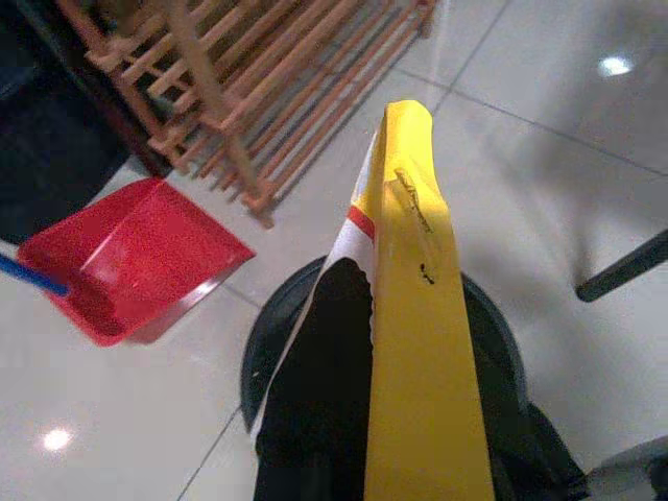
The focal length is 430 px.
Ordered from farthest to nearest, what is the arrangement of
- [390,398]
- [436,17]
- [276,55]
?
1. [436,17]
2. [276,55]
3. [390,398]

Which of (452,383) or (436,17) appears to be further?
(436,17)

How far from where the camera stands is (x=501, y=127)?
2.436 feet

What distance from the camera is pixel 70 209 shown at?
0.76 m

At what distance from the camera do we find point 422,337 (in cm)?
6.8

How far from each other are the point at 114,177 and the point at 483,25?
76.8cm

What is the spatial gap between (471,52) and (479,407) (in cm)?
87.1

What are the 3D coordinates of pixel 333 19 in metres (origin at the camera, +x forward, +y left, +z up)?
(0.560, 0.006, 0.307)

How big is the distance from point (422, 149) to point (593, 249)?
2.132 ft

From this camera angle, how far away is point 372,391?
63 millimetres

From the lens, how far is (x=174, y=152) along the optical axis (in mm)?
664

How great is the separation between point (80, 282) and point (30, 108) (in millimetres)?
266

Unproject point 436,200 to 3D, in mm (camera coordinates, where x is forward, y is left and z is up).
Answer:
(108, -25, 13)

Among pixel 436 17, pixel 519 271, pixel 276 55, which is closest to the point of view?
pixel 276 55

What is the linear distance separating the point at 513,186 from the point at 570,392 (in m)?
0.33

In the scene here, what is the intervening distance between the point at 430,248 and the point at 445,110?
73.7 centimetres

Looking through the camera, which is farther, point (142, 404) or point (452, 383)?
point (142, 404)

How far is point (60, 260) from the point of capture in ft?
2.16

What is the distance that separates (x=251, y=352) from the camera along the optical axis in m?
0.43

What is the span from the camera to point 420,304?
73 mm

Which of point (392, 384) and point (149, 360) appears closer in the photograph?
point (392, 384)

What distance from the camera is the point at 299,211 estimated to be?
688 mm

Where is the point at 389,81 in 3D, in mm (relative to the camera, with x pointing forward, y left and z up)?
(779, -95, 311)
